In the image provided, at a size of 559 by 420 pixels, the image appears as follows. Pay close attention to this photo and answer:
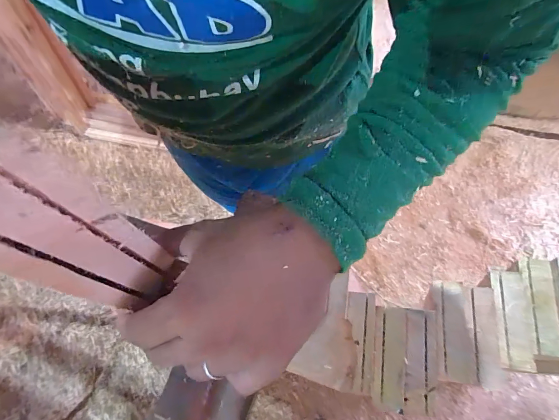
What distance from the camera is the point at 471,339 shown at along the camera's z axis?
0.48 m

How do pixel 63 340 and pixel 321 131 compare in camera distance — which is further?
pixel 63 340

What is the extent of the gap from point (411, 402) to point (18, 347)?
1298 millimetres

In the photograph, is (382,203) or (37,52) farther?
(37,52)

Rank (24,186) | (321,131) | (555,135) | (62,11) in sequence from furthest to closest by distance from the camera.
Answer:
(555,135) → (321,131) → (62,11) → (24,186)

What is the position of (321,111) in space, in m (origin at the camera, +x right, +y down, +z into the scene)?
(0.050, -0.117, 0.377)

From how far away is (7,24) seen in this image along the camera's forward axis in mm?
1176

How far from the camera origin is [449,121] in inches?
8.27

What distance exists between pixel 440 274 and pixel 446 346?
74.5cm

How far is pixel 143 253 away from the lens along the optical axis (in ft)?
0.68

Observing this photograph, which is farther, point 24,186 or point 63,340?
point 63,340

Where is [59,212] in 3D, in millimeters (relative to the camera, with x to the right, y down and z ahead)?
(-95, 1, 142)

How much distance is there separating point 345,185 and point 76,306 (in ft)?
4.27

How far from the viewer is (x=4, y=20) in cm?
116.9

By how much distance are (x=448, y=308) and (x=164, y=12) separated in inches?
21.40

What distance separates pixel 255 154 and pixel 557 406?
1348 millimetres

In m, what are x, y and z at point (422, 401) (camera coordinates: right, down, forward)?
(0.215, 0.286, 0.459)

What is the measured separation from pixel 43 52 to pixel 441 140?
154.5 cm

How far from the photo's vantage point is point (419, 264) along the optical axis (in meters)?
1.17

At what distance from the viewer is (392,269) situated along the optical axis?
121.2 centimetres

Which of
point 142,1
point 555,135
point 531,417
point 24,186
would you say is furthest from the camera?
point 555,135

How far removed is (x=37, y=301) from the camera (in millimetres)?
1200

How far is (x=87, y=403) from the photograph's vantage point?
40.98 inches
